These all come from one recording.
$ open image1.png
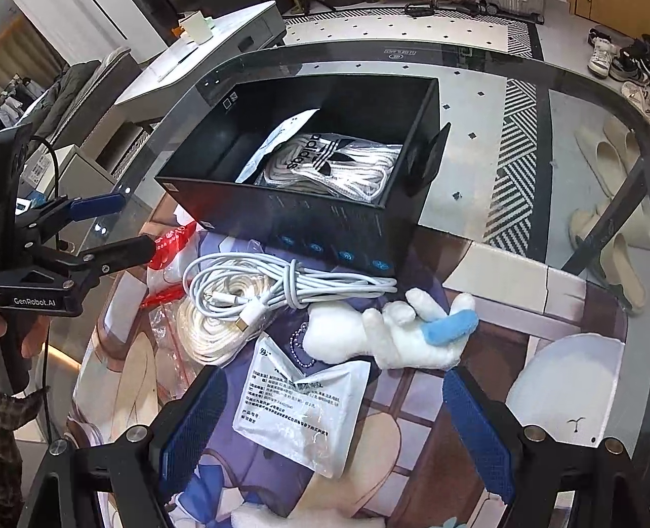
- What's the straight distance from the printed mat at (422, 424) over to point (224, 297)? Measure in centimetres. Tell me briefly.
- Best guess: 14.1cm.
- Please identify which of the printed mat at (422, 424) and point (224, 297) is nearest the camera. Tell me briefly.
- The printed mat at (422, 424).
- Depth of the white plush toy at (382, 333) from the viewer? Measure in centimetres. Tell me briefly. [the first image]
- Maybe 15.1cm.
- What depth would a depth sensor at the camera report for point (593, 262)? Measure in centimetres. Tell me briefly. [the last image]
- Depth: 16.2cm.
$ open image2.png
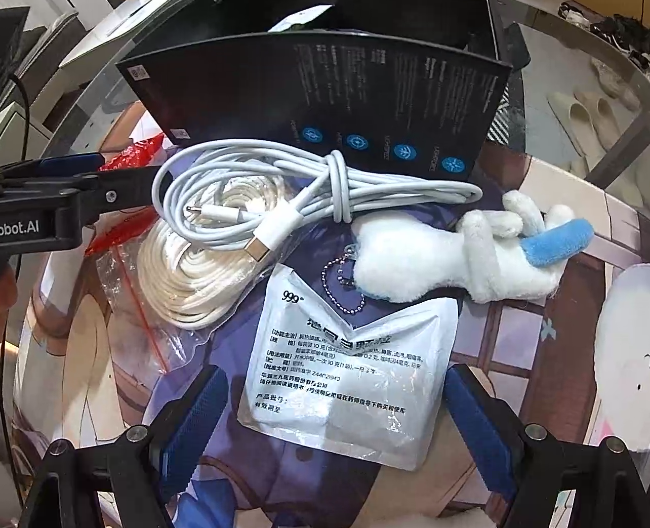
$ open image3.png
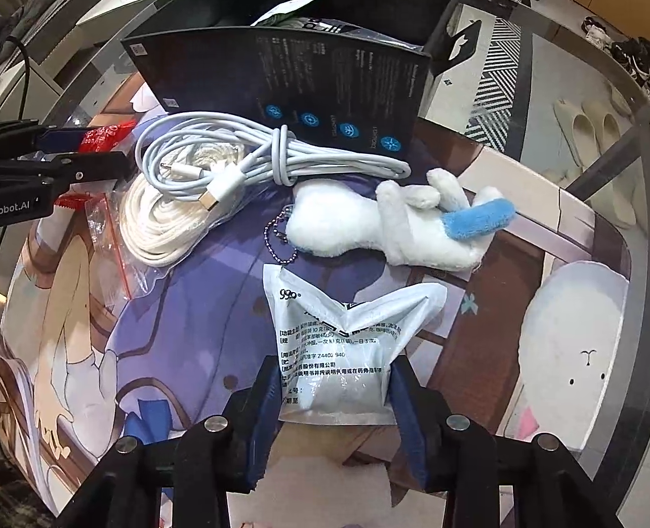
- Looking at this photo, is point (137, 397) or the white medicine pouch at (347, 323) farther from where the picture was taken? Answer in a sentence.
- Point (137, 397) is farther.
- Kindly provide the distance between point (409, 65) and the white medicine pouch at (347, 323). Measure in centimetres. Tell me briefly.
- 10.0cm
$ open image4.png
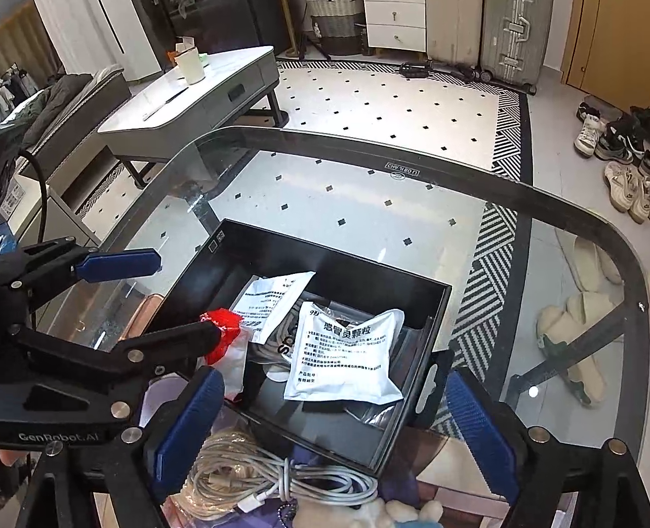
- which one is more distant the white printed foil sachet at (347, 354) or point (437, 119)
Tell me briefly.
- Point (437, 119).
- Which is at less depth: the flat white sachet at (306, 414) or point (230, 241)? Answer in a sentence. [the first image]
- The flat white sachet at (306, 414) is closer.
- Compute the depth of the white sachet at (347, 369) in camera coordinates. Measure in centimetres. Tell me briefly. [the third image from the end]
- 11.1cm from the camera.
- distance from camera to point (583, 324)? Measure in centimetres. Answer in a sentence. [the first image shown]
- That's 14.1cm.
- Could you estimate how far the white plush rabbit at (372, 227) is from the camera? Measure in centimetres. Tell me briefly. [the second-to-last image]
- Somewhere near 13.0cm.
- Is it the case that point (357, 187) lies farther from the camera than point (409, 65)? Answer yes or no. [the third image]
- yes
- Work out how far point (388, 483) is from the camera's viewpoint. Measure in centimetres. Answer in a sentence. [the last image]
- It's about 17.3cm away.
